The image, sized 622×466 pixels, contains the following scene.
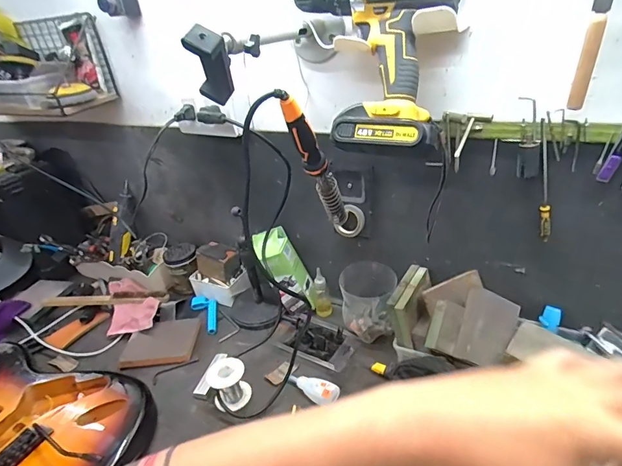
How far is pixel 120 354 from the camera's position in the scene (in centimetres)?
71.3

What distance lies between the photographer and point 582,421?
0.232 m

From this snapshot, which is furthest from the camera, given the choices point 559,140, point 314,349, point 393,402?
point 314,349

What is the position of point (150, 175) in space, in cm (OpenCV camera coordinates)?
(-33.8, -12.2, 85.9)

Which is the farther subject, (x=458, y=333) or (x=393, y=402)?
(x=458, y=333)

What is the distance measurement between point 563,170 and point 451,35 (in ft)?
0.696

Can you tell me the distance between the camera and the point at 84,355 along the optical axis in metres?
0.742

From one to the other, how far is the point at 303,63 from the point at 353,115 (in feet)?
0.605

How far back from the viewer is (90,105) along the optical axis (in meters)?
0.744

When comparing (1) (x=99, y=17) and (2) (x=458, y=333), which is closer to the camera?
(2) (x=458, y=333)

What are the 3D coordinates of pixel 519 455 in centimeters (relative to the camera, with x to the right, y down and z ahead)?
(12.2, 13.0, 23.1)

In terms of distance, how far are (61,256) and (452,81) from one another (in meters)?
0.887

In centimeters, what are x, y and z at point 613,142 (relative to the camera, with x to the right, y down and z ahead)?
(34.1, -10.2, 44.0)

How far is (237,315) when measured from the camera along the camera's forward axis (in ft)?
2.582

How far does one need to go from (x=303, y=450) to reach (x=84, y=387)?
1.692 ft

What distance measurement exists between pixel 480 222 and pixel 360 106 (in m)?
0.262

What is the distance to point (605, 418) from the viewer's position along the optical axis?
0.763 feet

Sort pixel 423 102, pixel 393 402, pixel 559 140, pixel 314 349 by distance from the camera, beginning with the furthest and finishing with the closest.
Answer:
pixel 314 349 > pixel 423 102 > pixel 559 140 > pixel 393 402

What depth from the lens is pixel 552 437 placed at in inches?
9.06

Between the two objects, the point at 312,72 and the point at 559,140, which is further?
the point at 312,72

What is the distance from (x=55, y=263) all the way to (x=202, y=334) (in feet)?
1.464

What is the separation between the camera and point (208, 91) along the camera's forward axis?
43.0 centimetres

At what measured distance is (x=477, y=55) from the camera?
1.545ft
